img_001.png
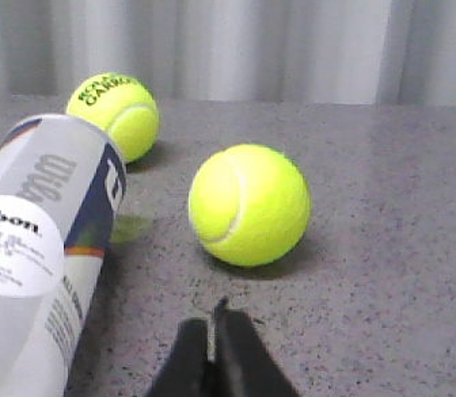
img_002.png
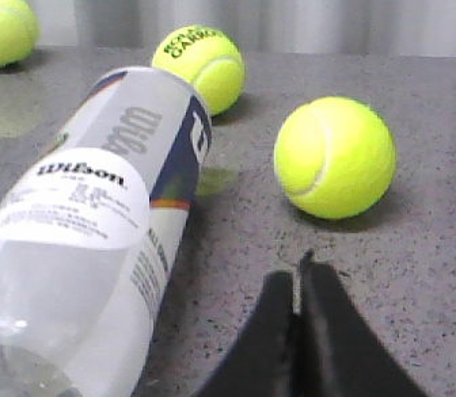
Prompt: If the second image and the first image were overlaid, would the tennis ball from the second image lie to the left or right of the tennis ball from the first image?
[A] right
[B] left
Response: A

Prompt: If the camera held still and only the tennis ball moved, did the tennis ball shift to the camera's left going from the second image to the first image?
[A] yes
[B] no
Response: A

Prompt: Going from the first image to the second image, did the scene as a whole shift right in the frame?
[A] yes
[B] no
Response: A

